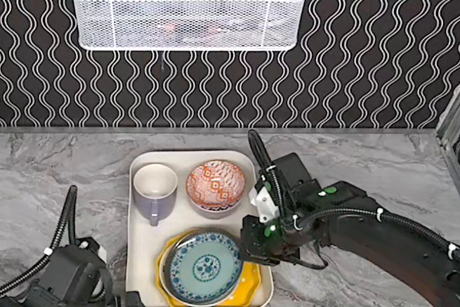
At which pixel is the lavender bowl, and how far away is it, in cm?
(209, 201), 106.1 cm
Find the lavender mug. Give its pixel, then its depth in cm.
(155, 187), 107.6 cm
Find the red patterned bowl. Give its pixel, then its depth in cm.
(217, 188), 107.3 cm
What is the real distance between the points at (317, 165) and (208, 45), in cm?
40.6
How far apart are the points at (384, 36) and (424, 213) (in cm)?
37.3
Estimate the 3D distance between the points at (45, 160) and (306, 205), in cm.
68.0
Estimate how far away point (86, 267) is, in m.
0.615
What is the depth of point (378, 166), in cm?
116.5
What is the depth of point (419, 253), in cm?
55.0
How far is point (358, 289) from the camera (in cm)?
97.5
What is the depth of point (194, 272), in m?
0.945
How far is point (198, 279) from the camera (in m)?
0.937
